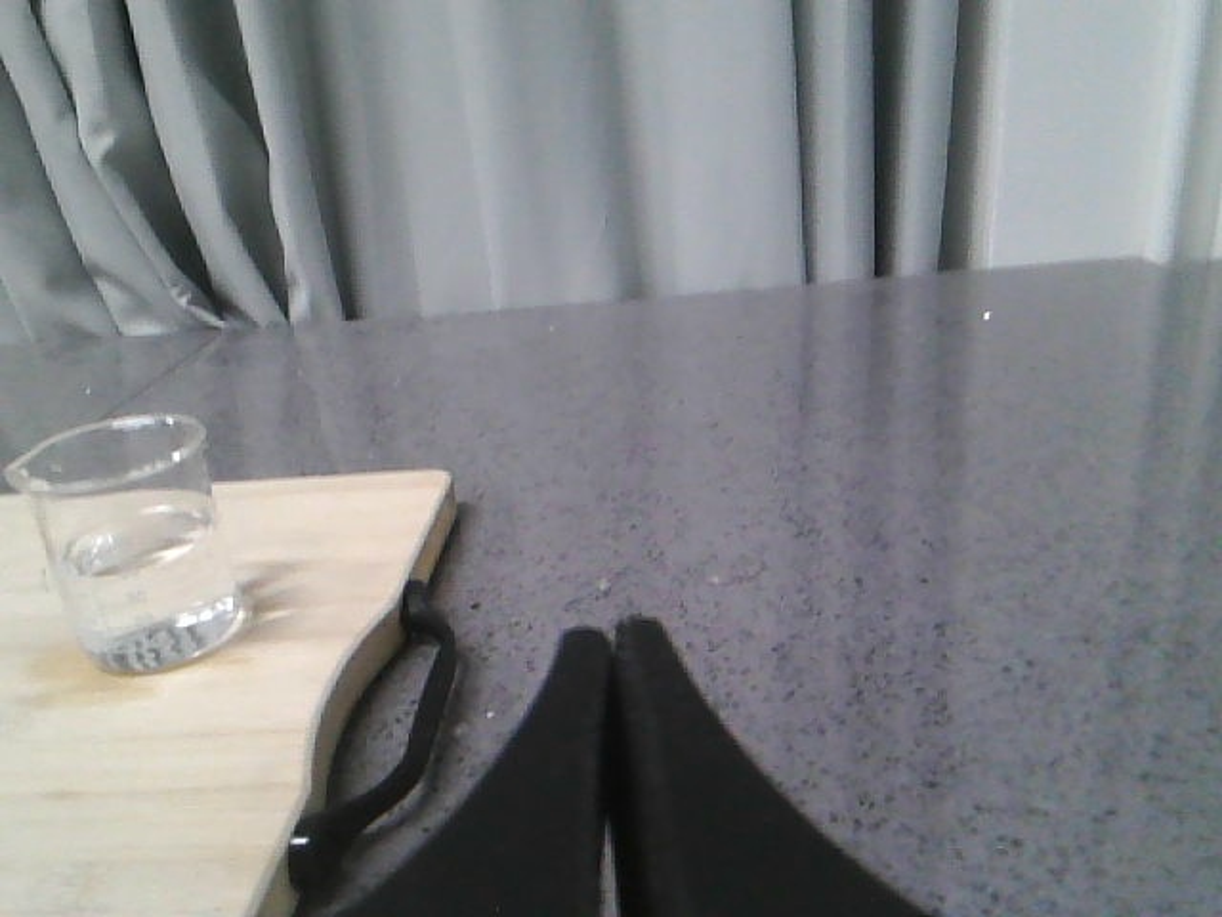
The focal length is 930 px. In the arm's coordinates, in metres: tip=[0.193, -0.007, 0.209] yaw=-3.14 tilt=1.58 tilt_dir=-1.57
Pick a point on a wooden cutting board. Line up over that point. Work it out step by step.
Wooden cutting board: pixel (155, 791)
Spot straight below the gripper: below the picture
Gap right in the picture: about -0.117 m
Gap up in the picture: about 0.080 m
Picture right, in the arm's axes = (cos(yaw), sin(yaw)) = (cos(-3.14), sin(-3.14)) = (-1.000, -0.002)
Picture up, in the arm's axes = (-sin(yaw), cos(yaw)) = (0.002, -1.000)
Move = gap right * picture right + gap up * picture up = -0.117 * (-1.000, -0.002) + 0.080 * (0.002, -1.000) = (0.117, -0.080) m
Target = tip + move = (0.193, -0.007) + (0.117, -0.080) = (0.310, -0.087) m
Distance to move = sqrt(0.117^2 + (-0.080)^2) = 0.142 m
Lined up before the move (within 0.02 m)? 0.142 >= 0.02, so no
